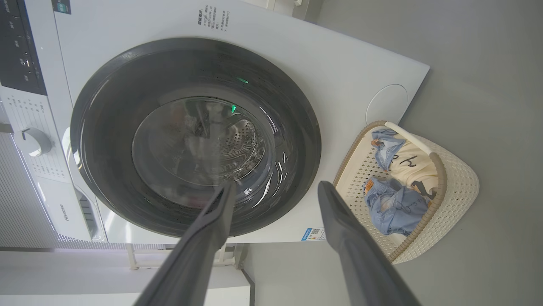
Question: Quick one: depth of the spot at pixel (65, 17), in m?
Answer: 0.281 meters

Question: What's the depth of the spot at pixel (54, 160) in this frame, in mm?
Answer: 386 millimeters

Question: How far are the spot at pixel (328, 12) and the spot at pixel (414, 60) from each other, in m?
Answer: 0.701 meters

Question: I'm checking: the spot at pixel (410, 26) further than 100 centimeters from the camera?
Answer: No

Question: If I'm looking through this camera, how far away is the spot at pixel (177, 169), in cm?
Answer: 49.2 centimeters

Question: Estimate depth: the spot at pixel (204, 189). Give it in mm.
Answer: 536 millimeters

